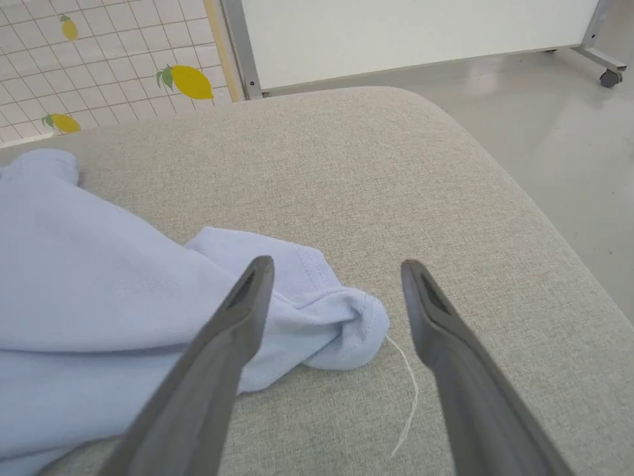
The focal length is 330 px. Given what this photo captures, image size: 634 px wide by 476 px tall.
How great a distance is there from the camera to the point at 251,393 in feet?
0.553

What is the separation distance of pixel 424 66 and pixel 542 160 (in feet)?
1.668

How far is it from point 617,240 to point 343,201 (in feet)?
2.362

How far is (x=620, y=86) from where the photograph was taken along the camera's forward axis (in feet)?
3.271

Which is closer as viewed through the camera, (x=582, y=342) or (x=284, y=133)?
(x=582, y=342)

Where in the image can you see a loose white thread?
(416, 390)

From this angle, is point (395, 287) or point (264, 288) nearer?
point (264, 288)

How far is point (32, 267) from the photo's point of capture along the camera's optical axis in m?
0.201

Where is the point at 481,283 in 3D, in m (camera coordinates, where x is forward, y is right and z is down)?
(0.203, 0.104, 0.029)

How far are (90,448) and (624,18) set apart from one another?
86.73 inches

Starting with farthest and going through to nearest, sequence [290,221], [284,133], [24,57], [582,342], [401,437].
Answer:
[24,57] > [284,133] > [290,221] > [582,342] > [401,437]

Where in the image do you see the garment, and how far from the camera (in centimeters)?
(339, 330), 16.8 centimeters

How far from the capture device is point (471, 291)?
19.9 cm

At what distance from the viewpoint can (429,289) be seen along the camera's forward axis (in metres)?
0.093

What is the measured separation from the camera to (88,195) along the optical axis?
24.6 centimetres

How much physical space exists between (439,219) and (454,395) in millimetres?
186

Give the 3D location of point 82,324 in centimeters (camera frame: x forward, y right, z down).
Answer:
(17.5, -12.6, 4.6)

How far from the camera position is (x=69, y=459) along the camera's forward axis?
0.155m

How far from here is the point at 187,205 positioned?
257 mm
